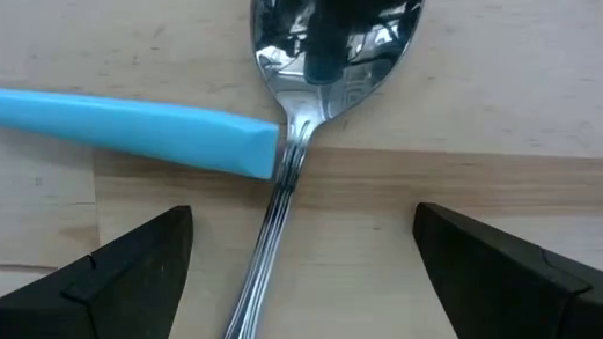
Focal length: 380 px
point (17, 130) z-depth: 10 centimetres
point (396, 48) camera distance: 9 centimetres
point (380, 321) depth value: 12 centimetres
